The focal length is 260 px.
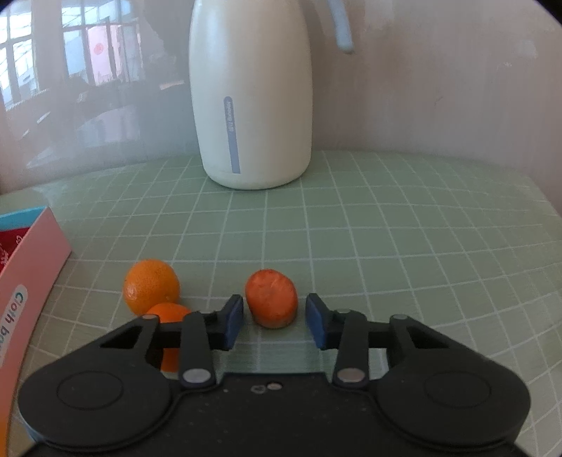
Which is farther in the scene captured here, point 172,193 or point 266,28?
point 172,193

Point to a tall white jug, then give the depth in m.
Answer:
[251,95], 0.199 m

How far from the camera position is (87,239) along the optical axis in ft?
0.721

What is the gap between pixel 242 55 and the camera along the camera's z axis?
178 millimetres

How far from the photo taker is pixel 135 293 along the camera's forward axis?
136 mm

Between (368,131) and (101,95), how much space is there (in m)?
0.405

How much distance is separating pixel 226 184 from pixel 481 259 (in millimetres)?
260

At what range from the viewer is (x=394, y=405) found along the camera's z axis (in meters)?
0.044

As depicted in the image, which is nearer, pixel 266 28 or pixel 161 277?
pixel 161 277

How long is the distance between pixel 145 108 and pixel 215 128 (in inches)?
7.14

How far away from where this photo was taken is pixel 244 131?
0.218 m

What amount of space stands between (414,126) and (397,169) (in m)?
0.096

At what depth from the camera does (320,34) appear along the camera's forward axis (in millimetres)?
248

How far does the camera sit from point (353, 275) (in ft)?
0.590

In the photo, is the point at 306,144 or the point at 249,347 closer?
the point at 249,347

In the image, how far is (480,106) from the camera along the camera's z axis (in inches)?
10.91

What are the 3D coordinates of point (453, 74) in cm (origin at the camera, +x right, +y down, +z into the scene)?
(25.8, -23.9, 25.5)

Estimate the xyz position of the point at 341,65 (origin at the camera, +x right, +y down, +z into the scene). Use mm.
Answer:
(84, -223, 273)
